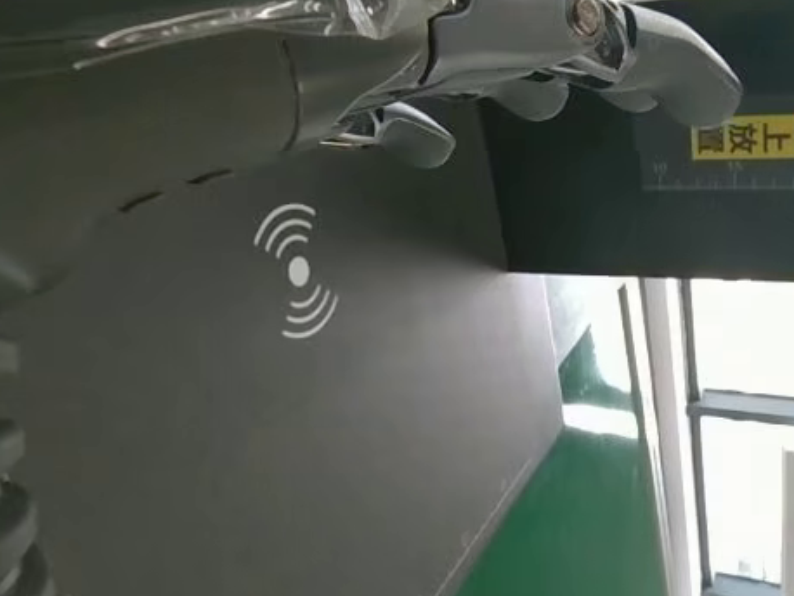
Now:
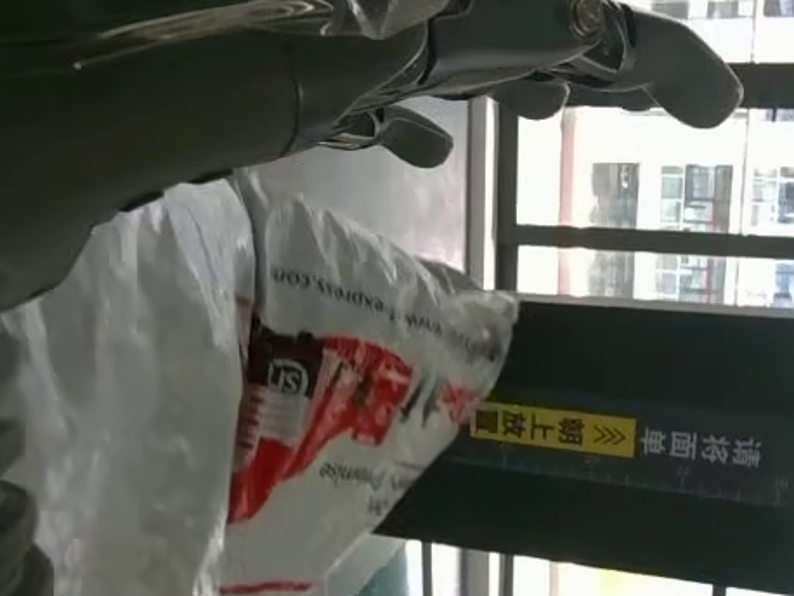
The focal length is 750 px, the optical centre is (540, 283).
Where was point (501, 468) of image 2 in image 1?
[730, 191]
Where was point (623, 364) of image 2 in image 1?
out of view
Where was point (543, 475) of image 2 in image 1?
[779, 192]
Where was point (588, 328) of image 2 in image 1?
out of view
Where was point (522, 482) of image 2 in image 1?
[755, 203]
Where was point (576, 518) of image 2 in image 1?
out of view
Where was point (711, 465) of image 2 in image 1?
out of view
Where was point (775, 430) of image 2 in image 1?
out of view
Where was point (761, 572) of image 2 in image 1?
out of view
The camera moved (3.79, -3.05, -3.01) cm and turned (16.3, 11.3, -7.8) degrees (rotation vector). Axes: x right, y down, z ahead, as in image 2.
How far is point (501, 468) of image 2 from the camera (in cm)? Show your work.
Match in image 1: (730, 191)
Lens distortion: small
Without the rotation = (730, 191) rotated by (-16.3, -11.3, 7.8) degrees = (575, 422)
Parallax in x = 575 − 501 = 74 px
Pixels from centre = 575 − 540 = 35 px
Depth = (focal length × move right − pixels from centre × move ahead) / parallax = (750 × 3.79 − 35 × (-3.01)) / 74 = (2842.5 − (-105.35)) / 74 = 2947.85 / 74 = 39.8 cm
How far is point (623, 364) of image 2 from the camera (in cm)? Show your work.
Match in image 1: out of view, so can't triangulate
Depth by eye ≈ 38.2 cm
